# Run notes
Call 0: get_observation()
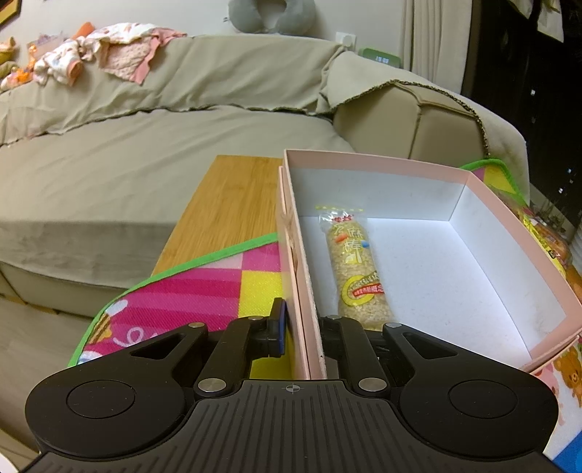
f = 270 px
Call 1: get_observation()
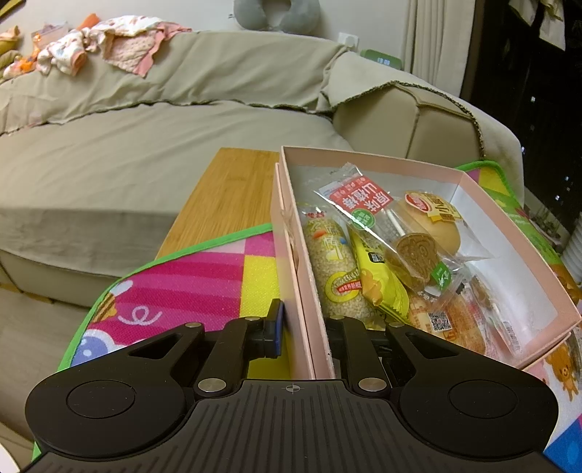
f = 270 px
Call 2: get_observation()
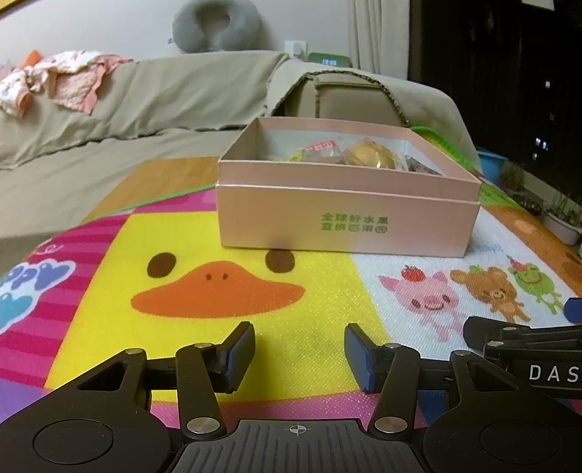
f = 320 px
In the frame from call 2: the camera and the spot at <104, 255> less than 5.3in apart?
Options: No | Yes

No

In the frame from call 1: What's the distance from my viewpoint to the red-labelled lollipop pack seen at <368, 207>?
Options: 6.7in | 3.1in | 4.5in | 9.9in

6.7in

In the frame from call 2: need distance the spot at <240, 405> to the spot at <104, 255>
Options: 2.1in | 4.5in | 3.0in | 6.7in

6.7in

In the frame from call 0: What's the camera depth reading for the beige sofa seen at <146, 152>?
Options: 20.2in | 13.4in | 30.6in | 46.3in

20.2in

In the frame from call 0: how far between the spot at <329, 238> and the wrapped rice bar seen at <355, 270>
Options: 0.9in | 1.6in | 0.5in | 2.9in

1.6in

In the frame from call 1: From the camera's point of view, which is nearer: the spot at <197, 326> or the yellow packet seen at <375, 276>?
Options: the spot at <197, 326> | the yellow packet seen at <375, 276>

the spot at <197, 326>

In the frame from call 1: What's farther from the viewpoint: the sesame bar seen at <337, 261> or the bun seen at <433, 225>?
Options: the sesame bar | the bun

the bun

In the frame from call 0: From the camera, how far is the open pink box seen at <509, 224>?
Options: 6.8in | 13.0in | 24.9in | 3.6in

6.8in

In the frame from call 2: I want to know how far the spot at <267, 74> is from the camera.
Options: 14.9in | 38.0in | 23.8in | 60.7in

38.0in

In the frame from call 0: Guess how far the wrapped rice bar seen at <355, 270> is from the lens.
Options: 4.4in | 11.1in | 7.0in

7.0in

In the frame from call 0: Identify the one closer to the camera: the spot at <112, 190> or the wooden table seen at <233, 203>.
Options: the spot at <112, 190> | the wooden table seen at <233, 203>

the wooden table seen at <233, 203>

